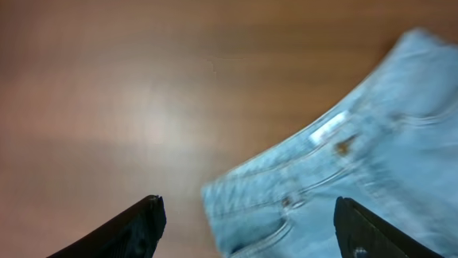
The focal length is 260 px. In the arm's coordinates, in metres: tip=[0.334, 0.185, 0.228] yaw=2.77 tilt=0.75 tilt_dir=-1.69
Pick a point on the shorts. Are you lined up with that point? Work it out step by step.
Shorts: pixel (402, 150)
Where the gripper would land if lowered straight down: (291, 197)
Error right in the picture ≈ 0.129 m
Error up in the picture ≈ 0.052 m
Picture right, in the arm's axes = (cos(yaw), sin(yaw)) = (cos(2.77), sin(2.77)) = (-0.932, 0.363)
Picture up, in the arm's axes = (-sin(yaw), cos(yaw)) = (-0.363, -0.932)
Move = error right × picture right + error up × picture up = 0.129 × (-0.932, 0.363) + 0.052 × (-0.363, -0.932) = (-0.139, -0.002) m
New position = tip + move = (0.334, 0.185) + (-0.139, -0.002) = (0.195, 0.183) m
Distance to move = √((-0.139)² + (-0.002)²) = 0.139 m
Lined up (within 0.02 m)? 0.139 ≥ 0.02, so no
